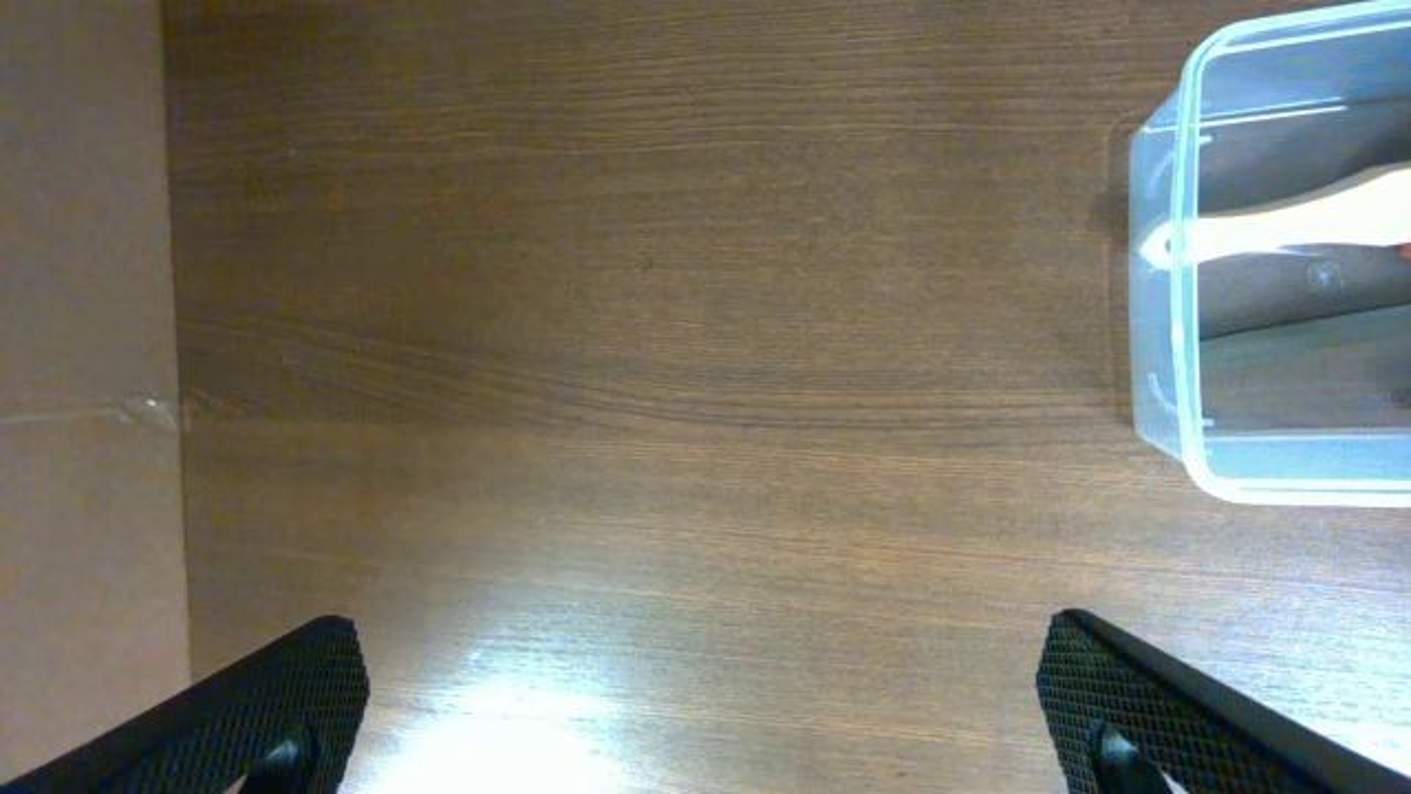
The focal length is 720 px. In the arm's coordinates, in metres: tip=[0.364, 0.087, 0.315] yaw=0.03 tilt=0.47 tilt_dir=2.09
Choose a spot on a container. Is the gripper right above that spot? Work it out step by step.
Container: pixel (1271, 329)
Spot straight below the gripper: (839, 434)
Error right in the image ≈ 0.215 m
Error up in the image ≈ 0.060 m
Image right, in the arm's axes = (cos(yaw), sin(yaw)) = (cos(0.03), sin(0.03)) = (1.000, 0.030)
Image up, in the arm's axes = (-sin(yaw), cos(yaw)) = (-0.030, 1.000)
Move = error right * image right + error up * image up = 0.215 * (1.000, 0.030) + 0.060 * (-0.030, 1.000) = (0.213, 0.066) m
Goal = tip + move = (0.364, 0.087) + (0.213, 0.066) = (0.577, 0.153) m
Distance to move = sqrt(0.213^2 + 0.066^2) = 0.223 m
Lined up (within 0.02 m)? 0.223 >= 0.02, so no
